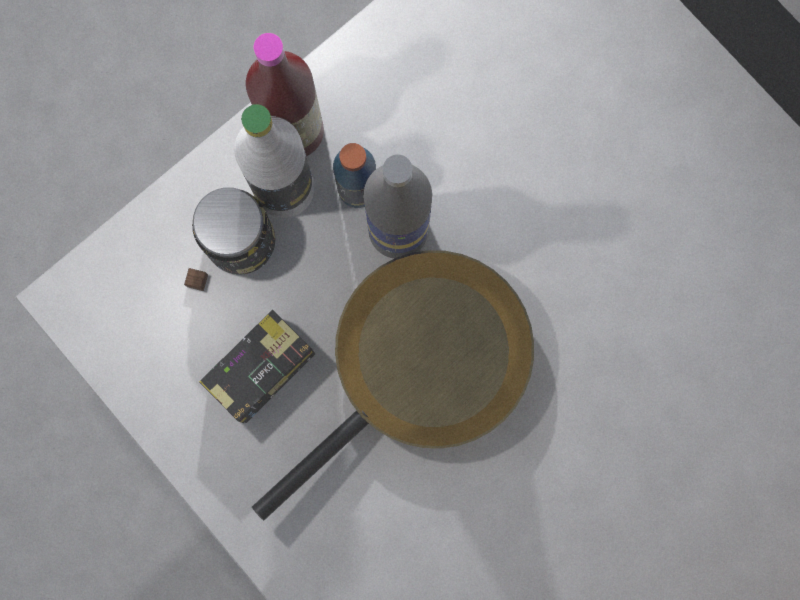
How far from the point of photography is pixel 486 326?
4.901 feet

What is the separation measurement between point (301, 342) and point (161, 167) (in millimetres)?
1057

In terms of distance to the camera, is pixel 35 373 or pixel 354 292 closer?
pixel 354 292

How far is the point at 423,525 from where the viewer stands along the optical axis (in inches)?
57.59

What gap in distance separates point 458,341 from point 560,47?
0.404 metres

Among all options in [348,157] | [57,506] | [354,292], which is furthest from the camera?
[57,506]

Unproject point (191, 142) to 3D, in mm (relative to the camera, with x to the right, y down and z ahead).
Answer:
(-411, -311, 2378)

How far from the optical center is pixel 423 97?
5.055 feet

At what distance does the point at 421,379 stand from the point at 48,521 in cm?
109.4

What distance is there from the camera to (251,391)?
4.644 ft

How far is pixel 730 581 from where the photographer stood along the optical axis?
1.453 meters

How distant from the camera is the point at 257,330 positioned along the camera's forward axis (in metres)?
1.426

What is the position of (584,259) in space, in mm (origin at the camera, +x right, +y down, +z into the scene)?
(231, -51, 1510)

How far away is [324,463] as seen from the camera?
142.3cm

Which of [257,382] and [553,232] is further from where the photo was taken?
[553,232]

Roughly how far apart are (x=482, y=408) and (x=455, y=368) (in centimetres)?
5.9

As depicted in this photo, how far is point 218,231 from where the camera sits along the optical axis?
4.578ft
